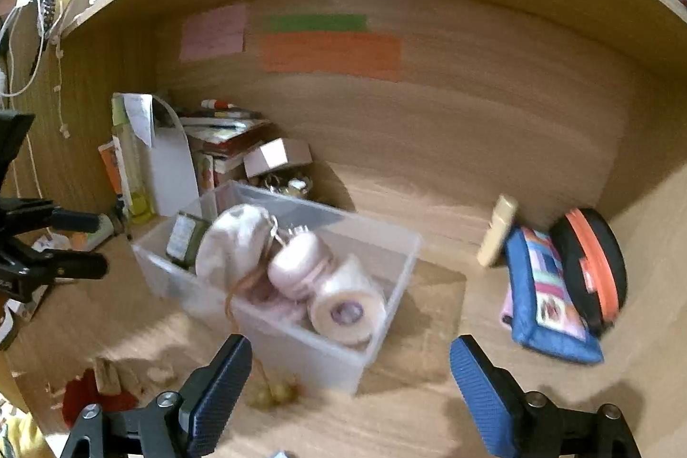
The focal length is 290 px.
toward the white file holder located at <173, 175>, the camera-relative depth direction for the white pouch: farther
The white file holder located at <173, 175>, compared to the tape roll, appears on the left side in the image.
In this photo, the way the white file holder located at <173, 175> must go, left or right, to reach the black-and-orange round case located at <592, 266> is right.
For the green tin located at <182, 237> to get to the pink jar, it must be dragged across the image to the right.
